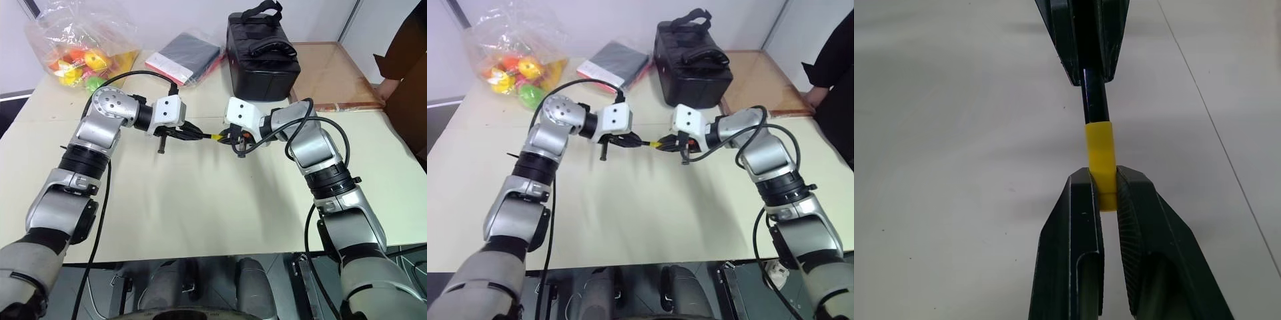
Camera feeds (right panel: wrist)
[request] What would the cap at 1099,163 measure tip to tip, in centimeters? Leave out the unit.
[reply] 3.1
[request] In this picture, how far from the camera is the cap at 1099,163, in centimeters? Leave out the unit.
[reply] 9.2
